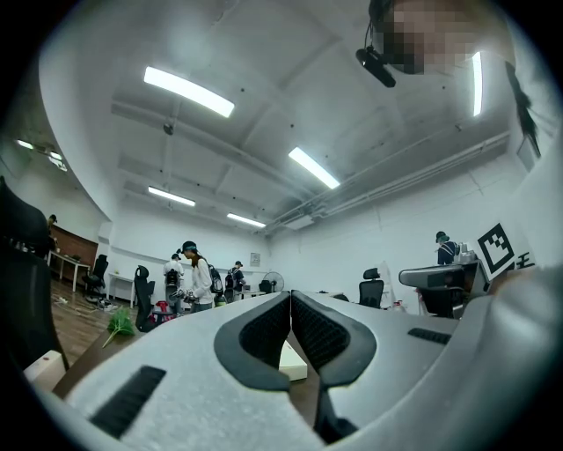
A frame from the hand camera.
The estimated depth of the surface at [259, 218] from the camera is 4.27 meters.
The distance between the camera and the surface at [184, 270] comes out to 3.32 meters.
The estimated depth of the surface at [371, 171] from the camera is 2.85 meters.
